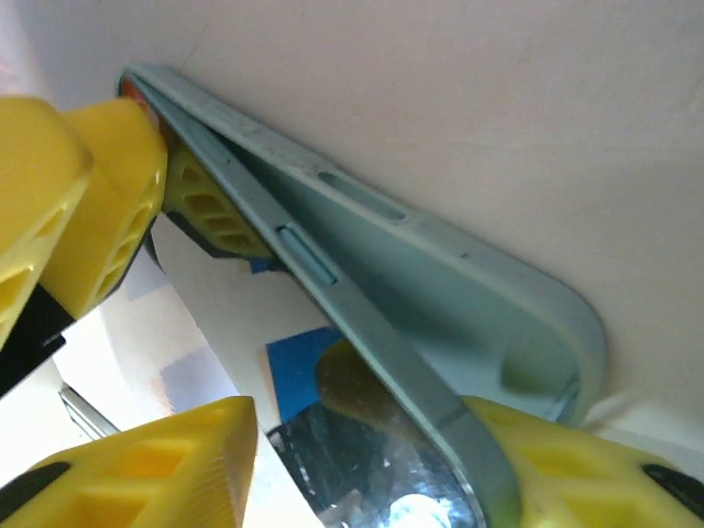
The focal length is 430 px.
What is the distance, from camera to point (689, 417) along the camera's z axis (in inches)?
2.75

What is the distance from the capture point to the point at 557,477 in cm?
6.2

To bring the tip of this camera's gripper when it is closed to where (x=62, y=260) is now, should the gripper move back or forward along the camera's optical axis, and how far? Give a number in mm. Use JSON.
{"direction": "forward", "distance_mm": 21}

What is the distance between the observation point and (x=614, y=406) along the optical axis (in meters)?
0.077

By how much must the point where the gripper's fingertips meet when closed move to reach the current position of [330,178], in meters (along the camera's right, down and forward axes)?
(-0.006, -0.053, 0.003)

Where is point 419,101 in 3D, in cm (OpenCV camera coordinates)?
(1.3, -3.0, 8.1)

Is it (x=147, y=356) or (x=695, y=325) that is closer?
(x=695, y=325)

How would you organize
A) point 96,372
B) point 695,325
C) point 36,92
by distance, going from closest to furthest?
point 695,325
point 36,92
point 96,372

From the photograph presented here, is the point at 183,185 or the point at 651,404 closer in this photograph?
the point at 651,404

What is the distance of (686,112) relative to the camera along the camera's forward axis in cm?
5.6

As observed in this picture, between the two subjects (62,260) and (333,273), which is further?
(62,260)

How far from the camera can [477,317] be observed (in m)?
0.083

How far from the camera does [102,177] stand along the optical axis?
4.17 inches

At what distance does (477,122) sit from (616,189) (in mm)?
25

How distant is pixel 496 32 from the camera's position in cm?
6.8

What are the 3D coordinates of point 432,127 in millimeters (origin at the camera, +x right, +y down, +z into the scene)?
(16, -26, 81)

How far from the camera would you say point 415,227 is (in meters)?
0.085

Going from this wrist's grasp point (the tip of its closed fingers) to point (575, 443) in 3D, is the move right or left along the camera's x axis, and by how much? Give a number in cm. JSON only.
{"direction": "right", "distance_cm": 3.6}

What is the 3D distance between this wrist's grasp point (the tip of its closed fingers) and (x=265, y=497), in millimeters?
148

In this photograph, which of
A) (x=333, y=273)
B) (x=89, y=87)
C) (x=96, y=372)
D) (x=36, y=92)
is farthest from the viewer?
(x=96, y=372)

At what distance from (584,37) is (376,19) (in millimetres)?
37

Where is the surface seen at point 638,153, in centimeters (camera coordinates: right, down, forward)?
(4.1, -1.6, 6.1)

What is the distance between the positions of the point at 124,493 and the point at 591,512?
0.065 m

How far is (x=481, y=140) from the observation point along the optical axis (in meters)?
0.076

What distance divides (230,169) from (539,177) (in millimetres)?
65

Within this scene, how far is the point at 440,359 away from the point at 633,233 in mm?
45
